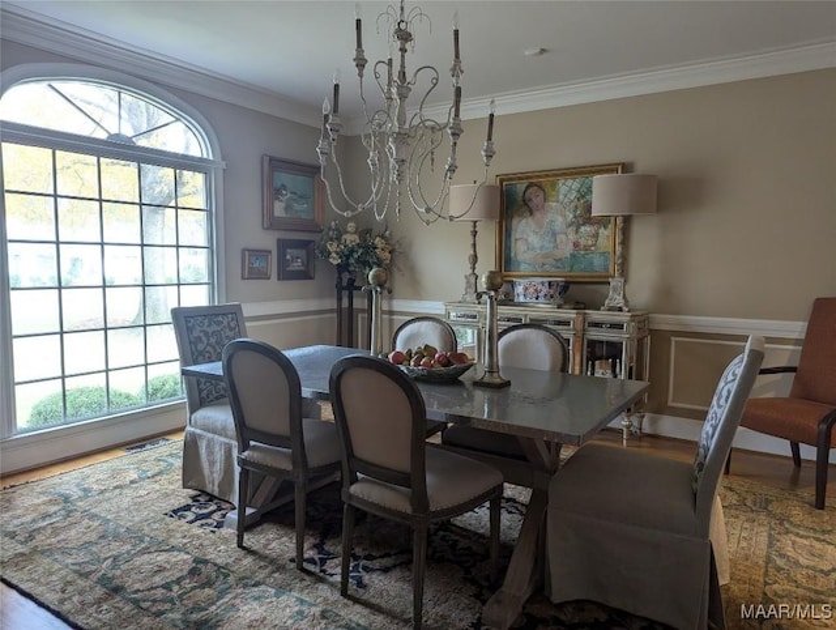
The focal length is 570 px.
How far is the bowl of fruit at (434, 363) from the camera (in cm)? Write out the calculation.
Edge pixels: (386, 357), (471, 367)
True size ~ 38.8 cm
Size in the image = sqrt((471 - 386)**2 + (367 - 357)**2) = 86 px
Distance = focal length * true size / size in the image = 570 * 38.8 / 86 = 257.2 cm
